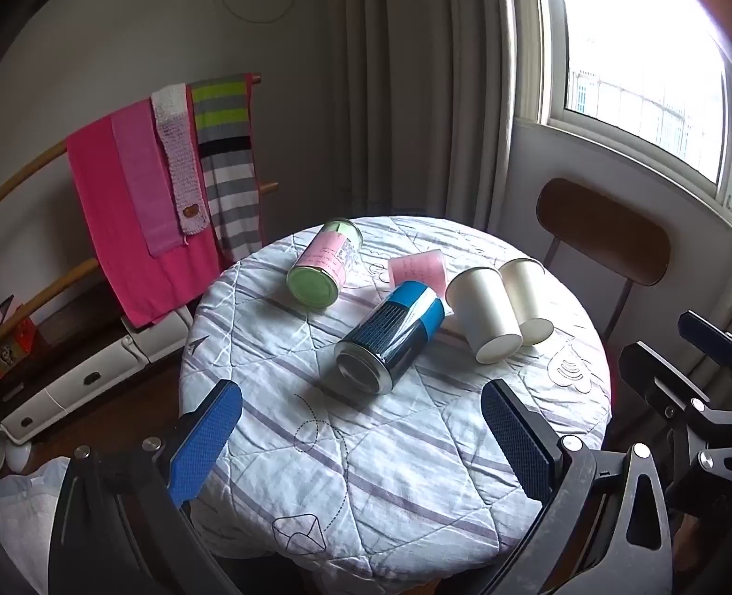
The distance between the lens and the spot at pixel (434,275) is 13.0in.
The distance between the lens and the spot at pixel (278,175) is 45.8in.
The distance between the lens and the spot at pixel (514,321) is 10.3in.
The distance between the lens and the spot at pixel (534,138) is 26.8in.
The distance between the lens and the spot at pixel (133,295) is 31.6in.
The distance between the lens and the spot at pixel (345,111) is 43.7in.
